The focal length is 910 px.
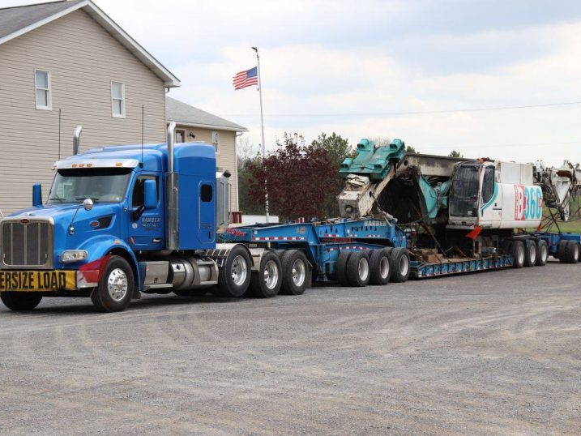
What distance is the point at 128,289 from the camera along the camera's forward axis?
53.7 ft

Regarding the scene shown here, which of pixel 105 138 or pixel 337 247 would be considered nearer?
pixel 337 247

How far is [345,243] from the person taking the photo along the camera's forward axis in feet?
78.0

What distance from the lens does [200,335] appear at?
13.0 metres

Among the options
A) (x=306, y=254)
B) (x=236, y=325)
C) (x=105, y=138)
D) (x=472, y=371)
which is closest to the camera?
(x=472, y=371)

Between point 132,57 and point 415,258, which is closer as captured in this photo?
point 415,258

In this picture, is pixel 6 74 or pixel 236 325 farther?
pixel 6 74

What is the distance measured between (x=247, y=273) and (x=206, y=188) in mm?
2181

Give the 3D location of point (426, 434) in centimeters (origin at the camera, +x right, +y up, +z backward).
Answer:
(106, -169, -706)

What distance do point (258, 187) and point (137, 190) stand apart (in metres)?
23.9

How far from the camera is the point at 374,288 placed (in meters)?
22.9

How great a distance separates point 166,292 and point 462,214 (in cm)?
1188

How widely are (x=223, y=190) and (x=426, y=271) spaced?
30.7ft

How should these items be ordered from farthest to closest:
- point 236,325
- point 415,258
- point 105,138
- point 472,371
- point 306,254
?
point 105,138
point 415,258
point 306,254
point 236,325
point 472,371

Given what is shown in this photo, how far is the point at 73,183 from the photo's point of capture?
16.9 metres

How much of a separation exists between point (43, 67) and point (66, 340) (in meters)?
19.4

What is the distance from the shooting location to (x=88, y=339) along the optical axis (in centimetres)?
1240

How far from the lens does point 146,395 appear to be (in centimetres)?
855

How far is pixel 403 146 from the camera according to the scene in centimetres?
2660

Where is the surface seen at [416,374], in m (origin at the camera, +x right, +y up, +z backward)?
(1.36, -1.67, -9.74)

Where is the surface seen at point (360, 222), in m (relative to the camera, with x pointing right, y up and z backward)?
(1.88, -0.12, -24.44)

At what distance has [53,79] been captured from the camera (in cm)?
3023

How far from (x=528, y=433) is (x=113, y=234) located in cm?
1069
